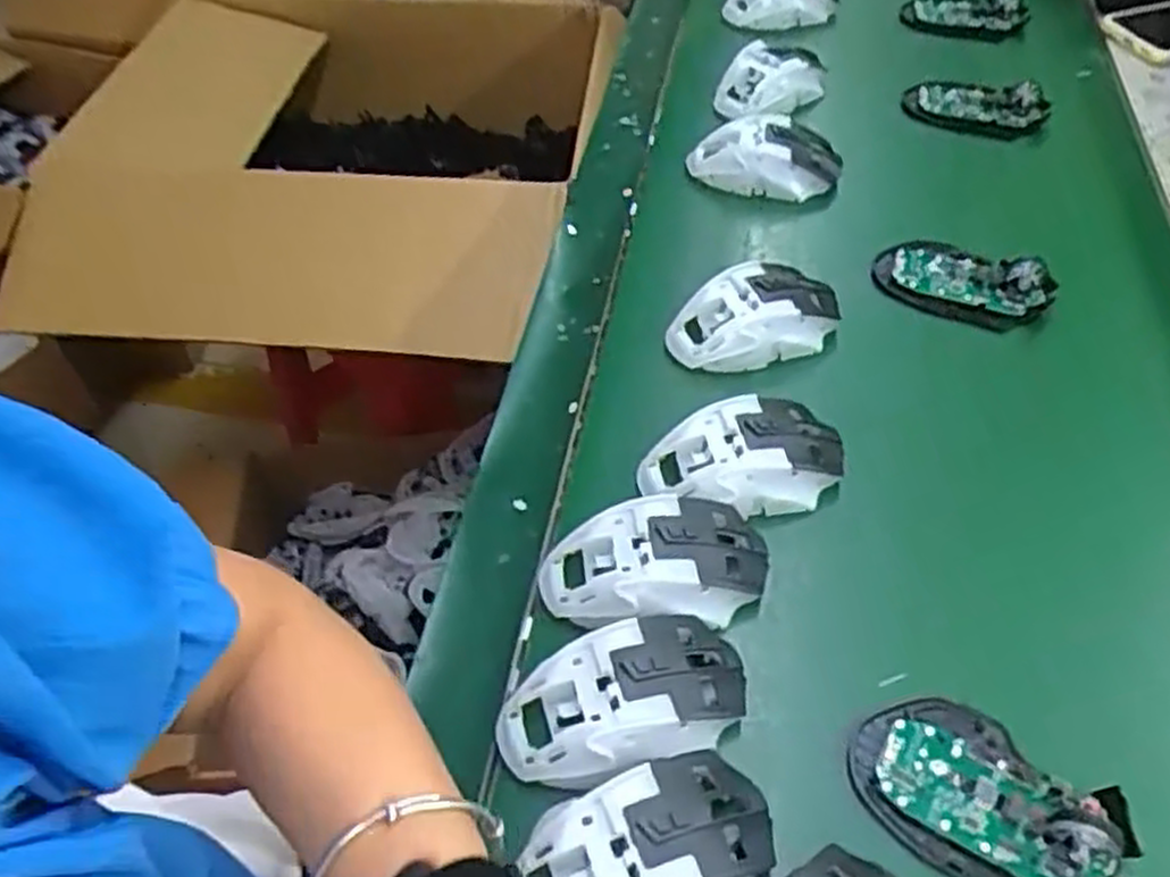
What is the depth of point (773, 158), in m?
0.71
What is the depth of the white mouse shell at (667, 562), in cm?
47.3
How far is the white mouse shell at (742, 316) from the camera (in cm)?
60.4
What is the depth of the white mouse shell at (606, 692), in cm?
42.4
